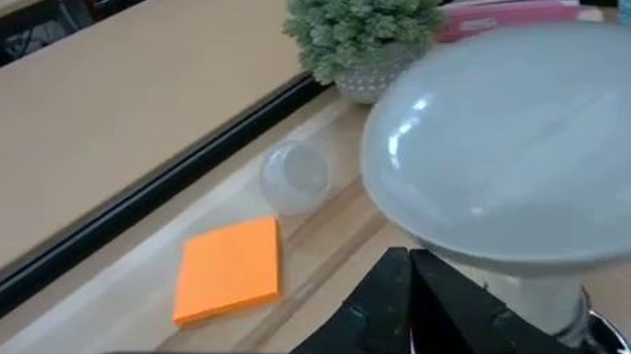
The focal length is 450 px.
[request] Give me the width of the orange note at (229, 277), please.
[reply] About 7.6 cm
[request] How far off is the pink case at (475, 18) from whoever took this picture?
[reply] About 47.2 cm
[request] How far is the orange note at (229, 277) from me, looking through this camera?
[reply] About 31.8 cm
